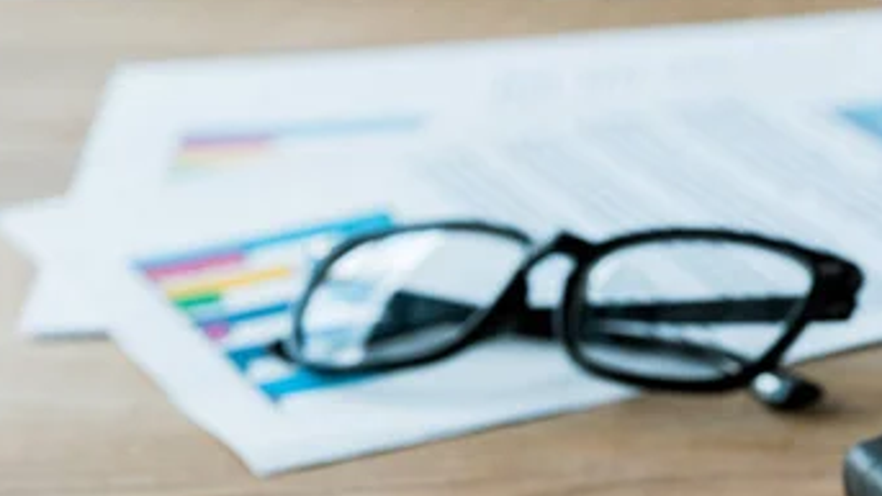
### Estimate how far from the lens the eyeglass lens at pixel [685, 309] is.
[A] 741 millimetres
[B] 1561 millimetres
A

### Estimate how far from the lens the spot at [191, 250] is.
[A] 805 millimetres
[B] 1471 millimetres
A

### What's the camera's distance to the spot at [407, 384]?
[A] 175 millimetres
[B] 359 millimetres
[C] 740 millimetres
C

